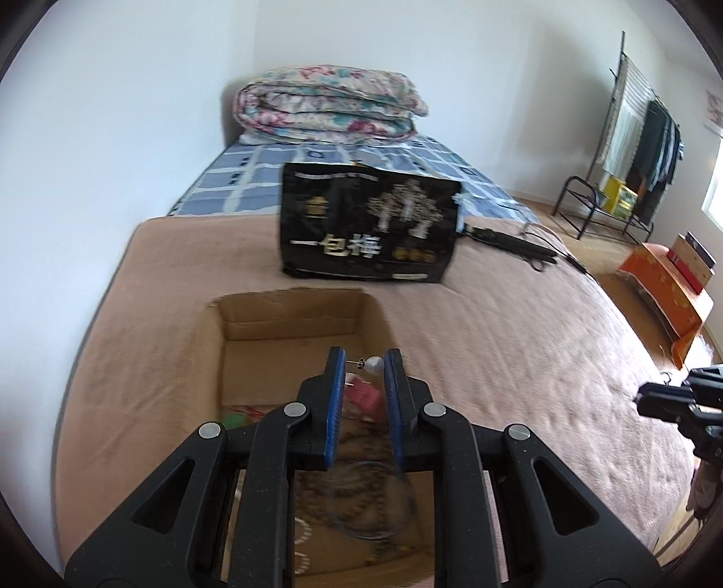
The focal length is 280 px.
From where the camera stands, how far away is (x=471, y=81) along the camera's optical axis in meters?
1.241

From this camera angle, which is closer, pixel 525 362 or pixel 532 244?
pixel 525 362

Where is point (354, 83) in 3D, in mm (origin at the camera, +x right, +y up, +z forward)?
(-28, 720, 812)

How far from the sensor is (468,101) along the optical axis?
1.335 meters

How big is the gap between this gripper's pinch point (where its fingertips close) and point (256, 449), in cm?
7.7

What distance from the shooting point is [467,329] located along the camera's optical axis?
342mm

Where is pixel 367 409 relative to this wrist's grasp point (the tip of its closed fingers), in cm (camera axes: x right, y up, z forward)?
(0.4, -5.9, 6.6)

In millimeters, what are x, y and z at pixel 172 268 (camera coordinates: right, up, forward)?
(-284, 25, 348)

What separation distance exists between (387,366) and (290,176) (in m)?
0.275

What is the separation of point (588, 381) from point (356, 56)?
1594 mm

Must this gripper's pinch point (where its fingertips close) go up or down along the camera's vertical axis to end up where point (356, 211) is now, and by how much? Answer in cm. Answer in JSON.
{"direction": "up", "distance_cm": 12.6}

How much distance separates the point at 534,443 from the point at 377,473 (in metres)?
0.181

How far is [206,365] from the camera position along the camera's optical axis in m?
0.218

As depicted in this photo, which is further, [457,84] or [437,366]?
[457,84]

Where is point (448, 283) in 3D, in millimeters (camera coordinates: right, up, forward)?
(131, 3, 409)

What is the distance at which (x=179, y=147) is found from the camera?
20.51 inches

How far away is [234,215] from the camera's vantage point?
0.467 meters

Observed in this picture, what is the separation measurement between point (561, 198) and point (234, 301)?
2212 millimetres

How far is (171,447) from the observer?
0.582 ft

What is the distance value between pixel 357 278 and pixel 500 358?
22.0 cm

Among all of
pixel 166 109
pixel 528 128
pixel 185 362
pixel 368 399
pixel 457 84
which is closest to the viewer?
pixel 368 399

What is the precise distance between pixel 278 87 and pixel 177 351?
0.923m

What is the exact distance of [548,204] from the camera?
1911 millimetres

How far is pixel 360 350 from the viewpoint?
29.3cm

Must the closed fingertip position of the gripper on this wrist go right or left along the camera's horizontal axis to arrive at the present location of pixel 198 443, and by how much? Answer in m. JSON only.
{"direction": "left", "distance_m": 0.045}

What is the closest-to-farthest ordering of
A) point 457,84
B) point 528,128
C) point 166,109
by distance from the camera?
1. point 166,109
2. point 457,84
3. point 528,128
